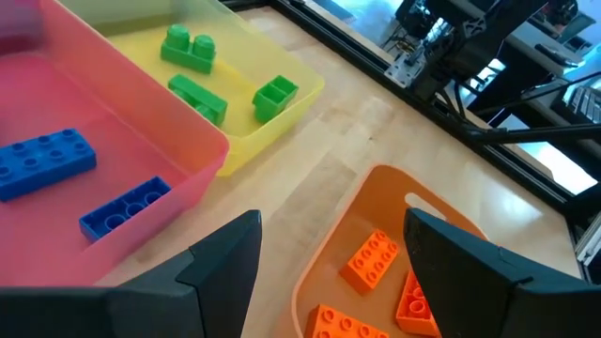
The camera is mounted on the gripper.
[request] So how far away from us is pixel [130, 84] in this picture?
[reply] 0.272 metres.
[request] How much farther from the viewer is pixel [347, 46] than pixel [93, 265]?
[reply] 0.434 metres.
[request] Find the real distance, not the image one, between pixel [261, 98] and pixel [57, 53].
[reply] 0.206 metres.
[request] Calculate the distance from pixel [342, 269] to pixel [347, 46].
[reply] 0.482 metres.
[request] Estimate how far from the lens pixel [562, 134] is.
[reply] 0.512 metres.
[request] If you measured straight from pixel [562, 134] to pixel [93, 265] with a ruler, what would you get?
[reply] 0.669 metres.
